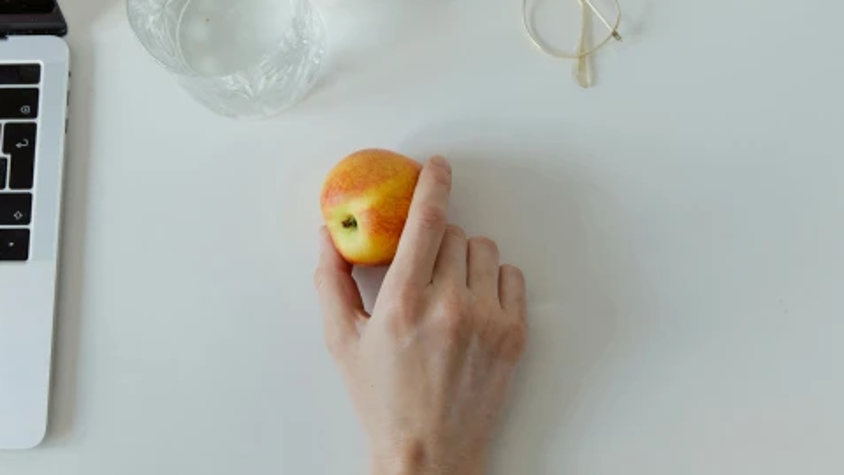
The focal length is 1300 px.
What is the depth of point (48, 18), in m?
0.685
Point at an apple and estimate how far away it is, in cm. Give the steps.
Pixel: (368, 204)
Opposite edges: (354, 263), (384, 150)
Span in pixels = √((384 − 354)² + (263 − 150)²) = 117 px
Physical span ≈ 5.9 cm
Distance from the camera = focal length × physical span ÷ span in pixels = 1300 × 5.9 ÷ 117 = 65.6 cm
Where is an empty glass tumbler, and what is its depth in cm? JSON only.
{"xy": [227, 14], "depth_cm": 68.6}
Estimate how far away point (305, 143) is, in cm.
68.7
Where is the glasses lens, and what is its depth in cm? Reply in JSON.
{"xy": [570, 9], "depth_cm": 69.2}
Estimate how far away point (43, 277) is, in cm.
67.2
